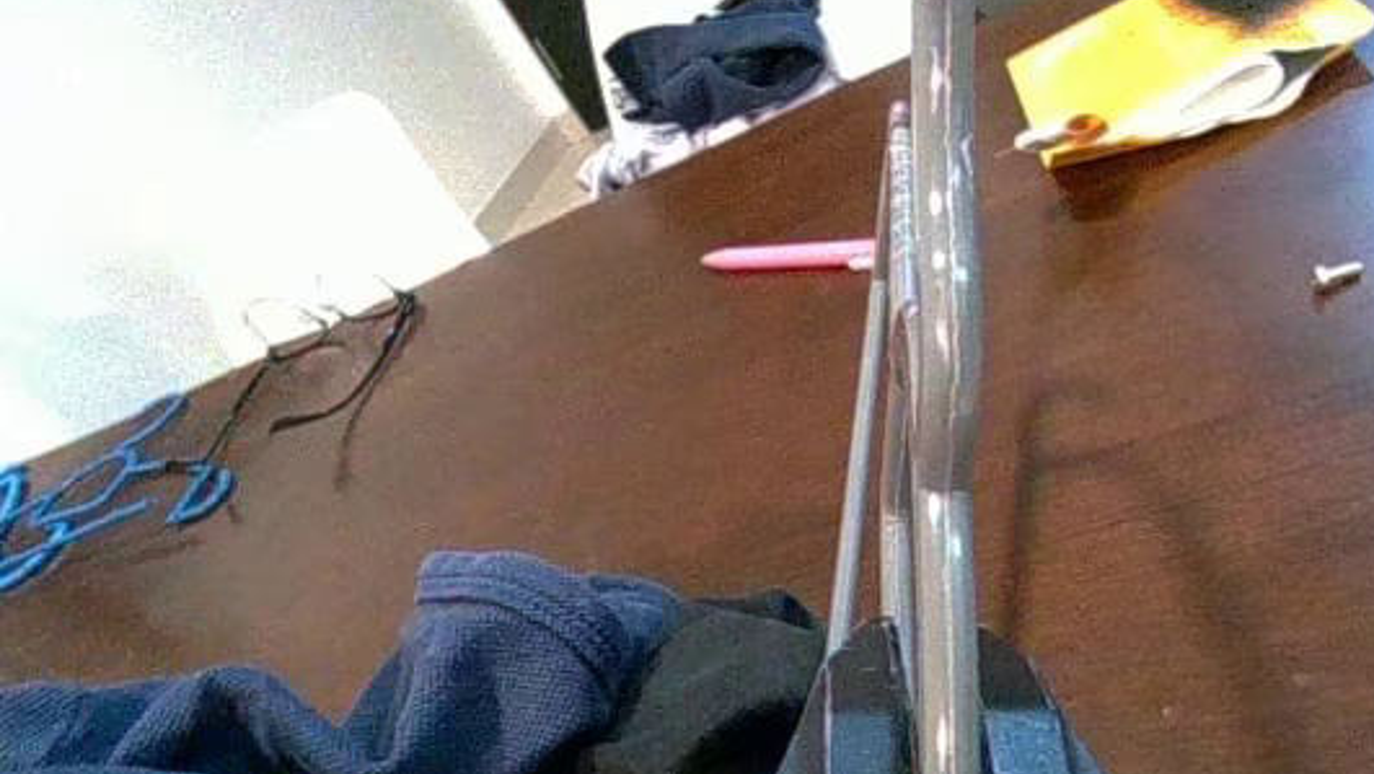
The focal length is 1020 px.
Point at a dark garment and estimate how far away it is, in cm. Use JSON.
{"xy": [743, 58], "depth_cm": 86.0}
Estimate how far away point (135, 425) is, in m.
0.84
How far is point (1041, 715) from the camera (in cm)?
8.2
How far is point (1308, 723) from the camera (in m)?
0.22
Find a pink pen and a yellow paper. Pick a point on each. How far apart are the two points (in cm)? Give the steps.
Pink pen: at (743, 262), depth ≈ 50.0 cm
Yellow paper: at (1165, 68), depth ≈ 42.5 cm
Difference across the image ≈ 19.4 cm
Depth difference = 50.0 − 42.5 = 7.5 cm
Distance = √(difference across the image² + depth difference²) = √(19.4² + 7.5²) = 20.8 cm
